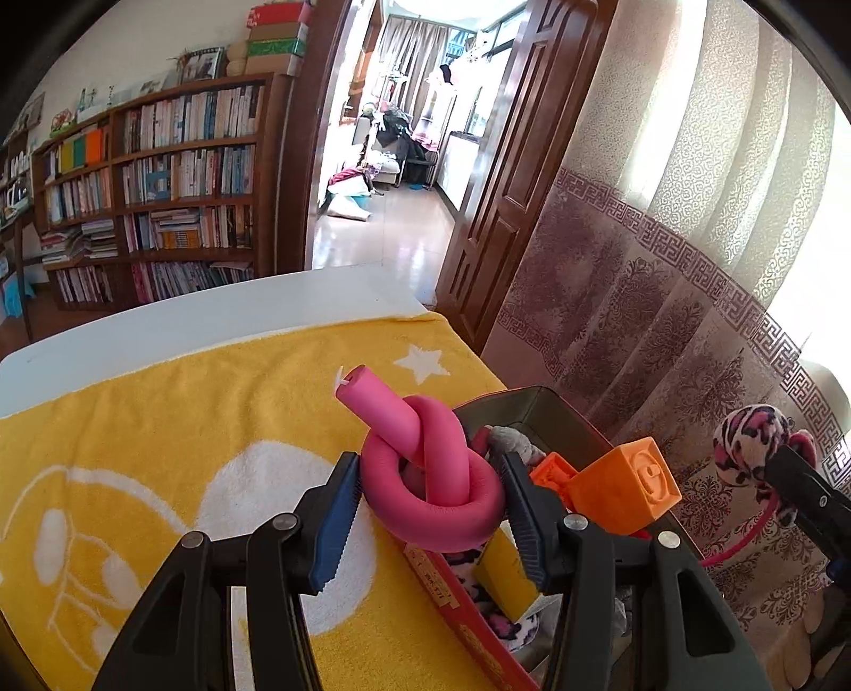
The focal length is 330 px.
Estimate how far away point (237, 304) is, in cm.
38.0
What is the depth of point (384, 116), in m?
3.31
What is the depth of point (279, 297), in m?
0.41
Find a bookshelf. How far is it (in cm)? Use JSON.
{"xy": [208, 159], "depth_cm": 86.3}
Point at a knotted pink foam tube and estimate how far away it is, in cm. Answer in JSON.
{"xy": [459, 514], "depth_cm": 9.4}
